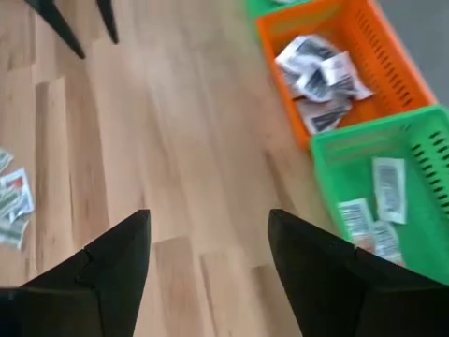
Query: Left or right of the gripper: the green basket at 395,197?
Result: right
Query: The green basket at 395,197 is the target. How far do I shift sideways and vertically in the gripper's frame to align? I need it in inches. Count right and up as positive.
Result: [7.1, -2.6]
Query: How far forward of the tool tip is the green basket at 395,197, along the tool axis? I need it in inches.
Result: 6.0
